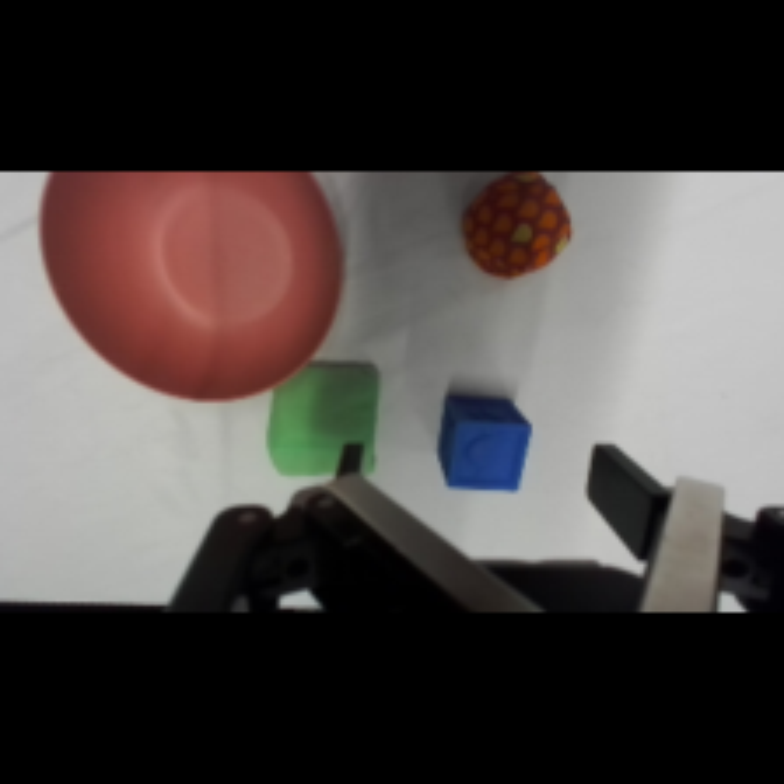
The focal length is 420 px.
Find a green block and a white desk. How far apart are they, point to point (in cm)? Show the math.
Green block: at (323, 418), depth ≈ 31.1 cm
White desk: at (701, 316), depth ≈ 33.8 cm
Difference across the image ≈ 30.8 cm
Depth difference = 33.8 − 31.1 = 2.7 cm
Total distance = √(difference across the image² + depth difference²) = √(30.8² + 2.7²) = 30.9 cm
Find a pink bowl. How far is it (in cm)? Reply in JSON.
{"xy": [190, 281], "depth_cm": 30.9}
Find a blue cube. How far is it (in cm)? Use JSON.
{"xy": [484, 439], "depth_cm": 30.5}
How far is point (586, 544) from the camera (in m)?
0.407
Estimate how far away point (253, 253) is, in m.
0.305
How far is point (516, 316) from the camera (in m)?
0.331
